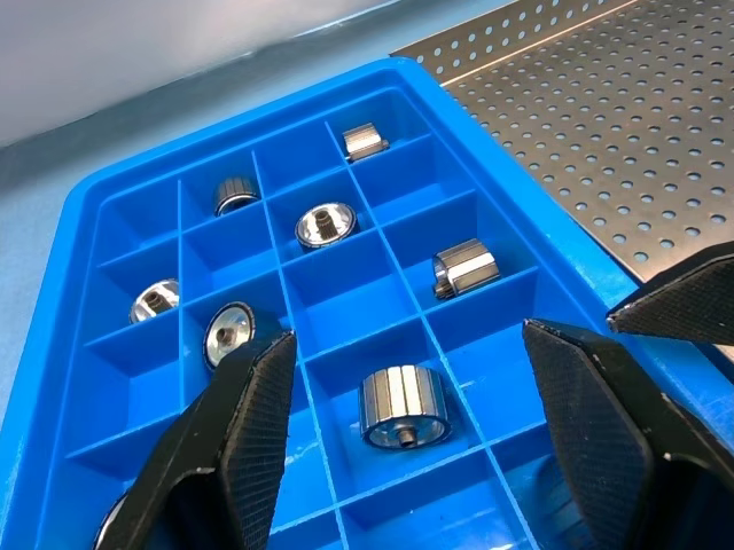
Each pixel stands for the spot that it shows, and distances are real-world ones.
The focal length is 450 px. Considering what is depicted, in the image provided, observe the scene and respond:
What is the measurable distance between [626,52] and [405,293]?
0.304 meters

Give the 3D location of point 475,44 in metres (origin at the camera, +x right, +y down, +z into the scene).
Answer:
(0.088, -0.192, 0.367)

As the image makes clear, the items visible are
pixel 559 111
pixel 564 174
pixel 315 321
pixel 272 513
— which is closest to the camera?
pixel 272 513

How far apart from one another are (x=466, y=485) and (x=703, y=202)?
0.678ft

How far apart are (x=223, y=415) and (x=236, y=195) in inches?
8.62

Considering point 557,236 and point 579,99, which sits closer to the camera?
point 557,236

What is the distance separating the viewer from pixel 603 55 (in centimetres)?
35.9

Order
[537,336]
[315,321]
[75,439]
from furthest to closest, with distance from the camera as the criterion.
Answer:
[315,321] → [75,439] → [537,336]

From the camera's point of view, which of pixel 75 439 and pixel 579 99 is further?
pixel 579 99

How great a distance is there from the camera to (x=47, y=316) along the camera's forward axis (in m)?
0.206

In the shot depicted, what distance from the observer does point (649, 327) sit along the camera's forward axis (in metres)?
0.127

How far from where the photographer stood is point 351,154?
28.1cm

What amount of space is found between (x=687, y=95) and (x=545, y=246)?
0.235 m

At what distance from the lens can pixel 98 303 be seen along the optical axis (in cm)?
23.2

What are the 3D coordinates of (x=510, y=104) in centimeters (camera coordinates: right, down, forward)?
(10.9, -13.2, 34.2)

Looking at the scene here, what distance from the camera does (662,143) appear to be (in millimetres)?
284

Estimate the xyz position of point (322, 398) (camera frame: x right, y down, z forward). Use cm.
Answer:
(-1.9, 5.1, 19.3)

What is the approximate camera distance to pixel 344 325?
0.755 ft

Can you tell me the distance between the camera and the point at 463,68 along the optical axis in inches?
14.80

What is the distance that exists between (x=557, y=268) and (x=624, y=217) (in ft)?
0.376

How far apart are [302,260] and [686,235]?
0.654ft

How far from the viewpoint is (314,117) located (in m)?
0.282

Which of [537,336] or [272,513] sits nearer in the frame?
[272,513]
